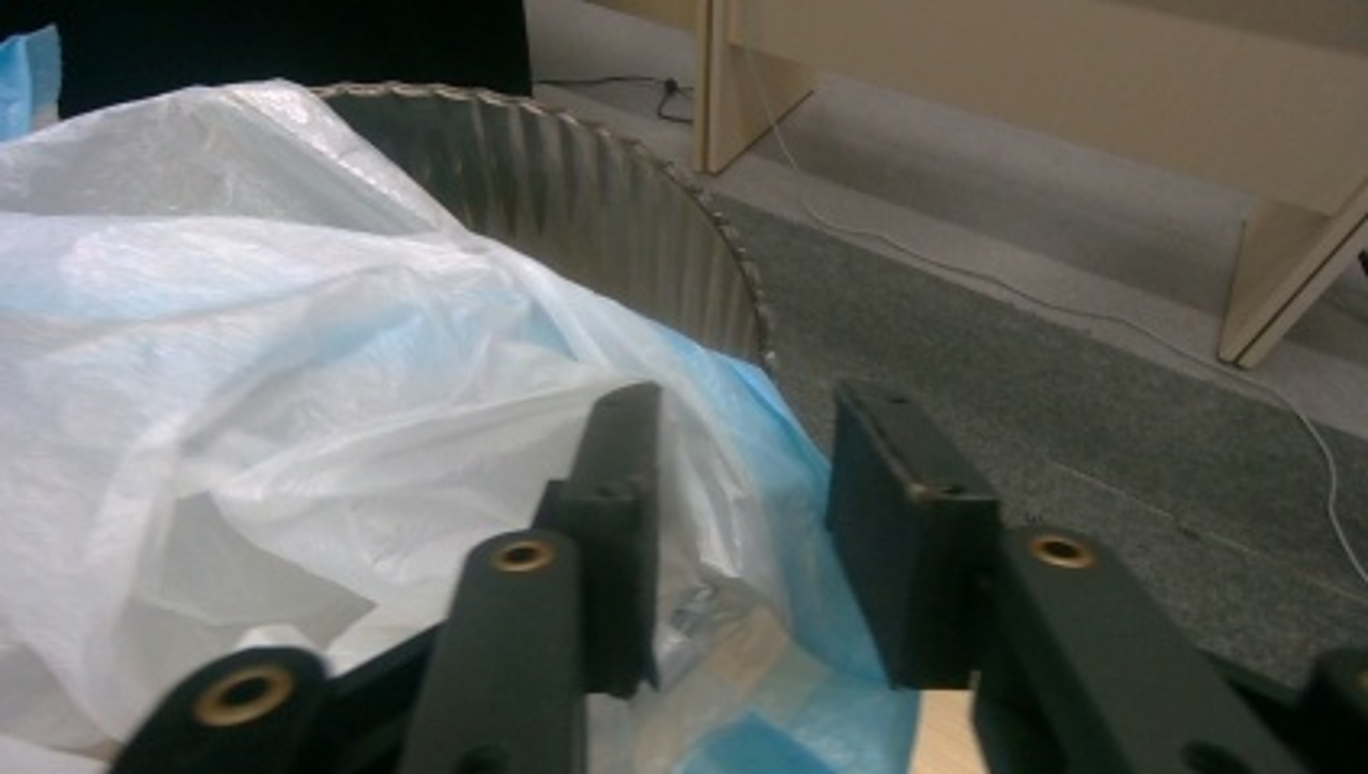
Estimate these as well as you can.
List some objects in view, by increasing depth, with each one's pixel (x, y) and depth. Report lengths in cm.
white plastic bag: [259, 388]; 15.0 cm
metal trash can: [585, 201]; 19.9 cm
wooden desk: [1263, 98]; 106.1 cm

